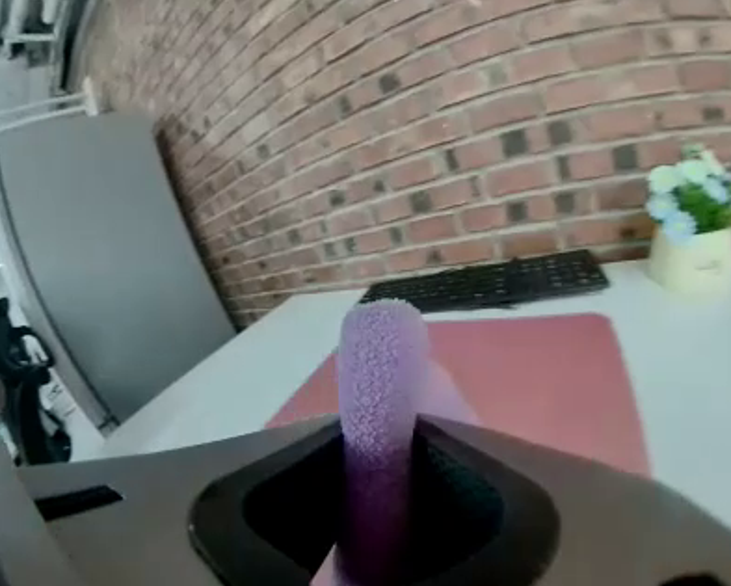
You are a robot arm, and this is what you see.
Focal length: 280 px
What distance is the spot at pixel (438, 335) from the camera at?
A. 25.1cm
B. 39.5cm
B. 39.5cm
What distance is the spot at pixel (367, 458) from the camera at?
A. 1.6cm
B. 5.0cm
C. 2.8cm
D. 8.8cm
D. 8.8cm
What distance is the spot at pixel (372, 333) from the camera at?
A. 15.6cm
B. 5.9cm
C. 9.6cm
C. 9.6cm
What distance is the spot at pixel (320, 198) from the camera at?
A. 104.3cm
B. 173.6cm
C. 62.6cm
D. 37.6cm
C. 62.6cm
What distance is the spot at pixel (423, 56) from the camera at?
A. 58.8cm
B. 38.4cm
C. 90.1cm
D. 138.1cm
B. 38.4cm
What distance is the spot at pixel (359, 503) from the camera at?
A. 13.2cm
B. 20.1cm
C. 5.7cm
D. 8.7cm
D. 8.7cm
